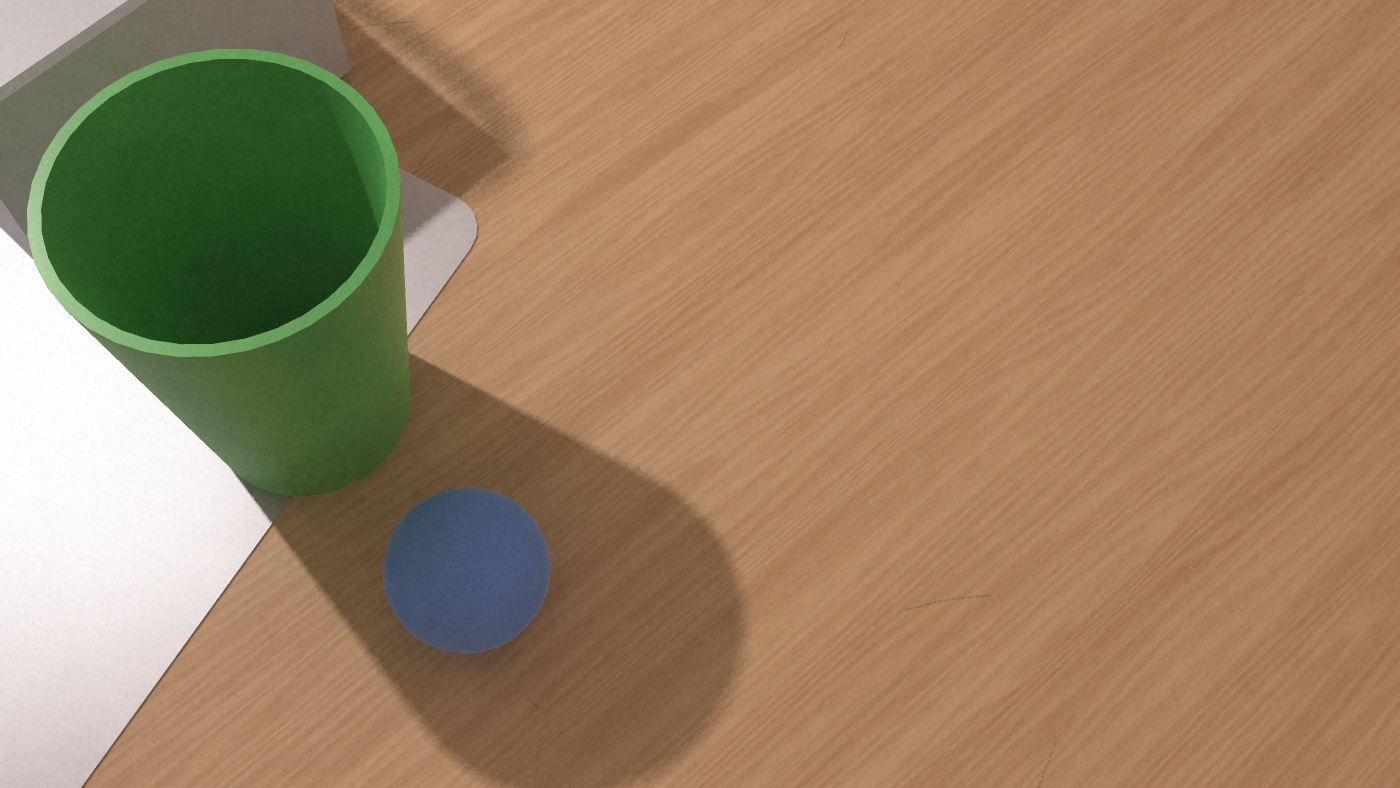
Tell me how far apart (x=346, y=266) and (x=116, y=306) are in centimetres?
6.7

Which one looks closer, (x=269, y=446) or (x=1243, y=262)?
(x=269, y=446)

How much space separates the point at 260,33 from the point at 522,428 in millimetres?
138

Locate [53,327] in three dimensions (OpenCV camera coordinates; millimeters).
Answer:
(-189, -19, 436)

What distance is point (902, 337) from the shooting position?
447mm

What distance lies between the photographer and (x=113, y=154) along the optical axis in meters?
0.351

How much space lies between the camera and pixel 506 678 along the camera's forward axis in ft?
1.302

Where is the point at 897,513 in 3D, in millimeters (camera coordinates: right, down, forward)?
(56, 34, 422)

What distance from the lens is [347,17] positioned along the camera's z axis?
19.30 inches

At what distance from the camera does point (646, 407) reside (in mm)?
433

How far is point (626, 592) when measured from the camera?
1.341ft

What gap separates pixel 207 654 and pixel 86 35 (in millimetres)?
164

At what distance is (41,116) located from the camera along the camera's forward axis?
38.9 centimetres

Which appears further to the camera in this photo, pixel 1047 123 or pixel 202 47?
pixel 1047 123

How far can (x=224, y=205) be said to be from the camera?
387mm

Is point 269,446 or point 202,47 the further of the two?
point 202,47

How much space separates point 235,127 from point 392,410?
8.4 cm
